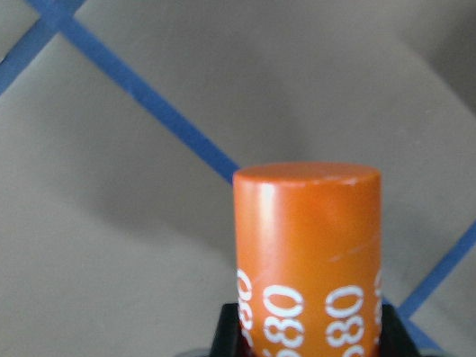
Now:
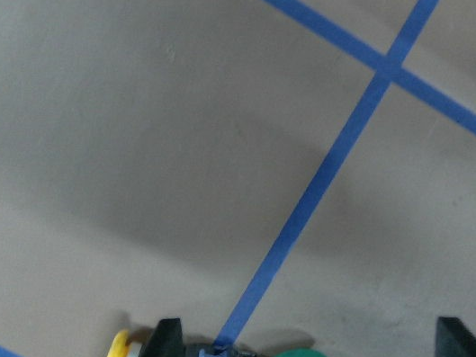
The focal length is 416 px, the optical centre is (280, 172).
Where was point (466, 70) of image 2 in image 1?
[465, 330]
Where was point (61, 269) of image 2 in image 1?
out of view
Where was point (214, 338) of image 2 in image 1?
out of view
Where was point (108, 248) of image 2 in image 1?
out of view
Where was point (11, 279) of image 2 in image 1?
out of view
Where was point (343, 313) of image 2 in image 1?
out of view
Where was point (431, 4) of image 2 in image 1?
[447, 270]
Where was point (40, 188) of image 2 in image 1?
out of view
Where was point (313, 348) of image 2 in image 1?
out of view
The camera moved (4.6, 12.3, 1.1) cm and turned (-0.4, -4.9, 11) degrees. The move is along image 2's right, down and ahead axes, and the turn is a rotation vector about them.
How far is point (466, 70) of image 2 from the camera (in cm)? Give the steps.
In image 1: (465, 330)
Lens distortion: small
Without the rotation = (465, 330) rotated by (0.4, 4.9, -11) degrees = (537, 291)
Disparity in y = 291 - 70 = 221 px
Pixels from centre = 291 - 172 = 119 px
Depth = (focal length * move down - pixels from centre * move ahead) / disparity = (416 * 12.3 - 119 * 1.1) / 221 = (5116.8 - 130.9) / 221 = 4985.9 / 221 = 22.6 cm
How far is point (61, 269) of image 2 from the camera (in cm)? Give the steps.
In image 1: out of view, so can't triangulate
Estimated depth ≈ 21.8 cm
